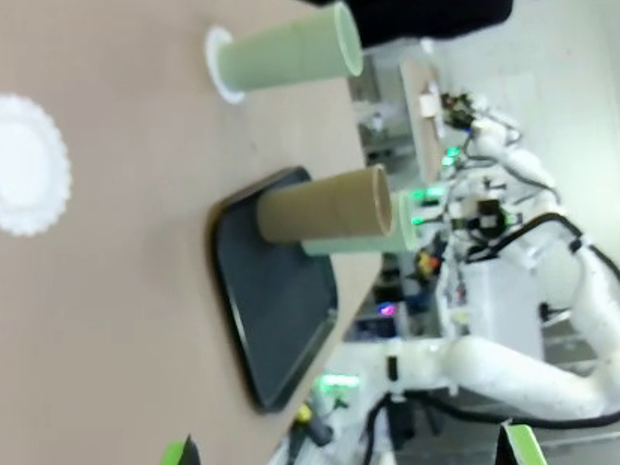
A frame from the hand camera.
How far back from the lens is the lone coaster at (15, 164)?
0.341 meters
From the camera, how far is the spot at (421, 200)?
3.046 meters
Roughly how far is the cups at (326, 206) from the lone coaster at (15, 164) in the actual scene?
0.376 meters
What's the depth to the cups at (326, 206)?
0.643 meters
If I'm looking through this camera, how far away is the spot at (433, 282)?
2.714 meters
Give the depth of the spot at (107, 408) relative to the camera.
0.395 meters
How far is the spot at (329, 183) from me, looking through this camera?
0.647 meters
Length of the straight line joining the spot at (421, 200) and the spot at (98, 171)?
2.744 meters
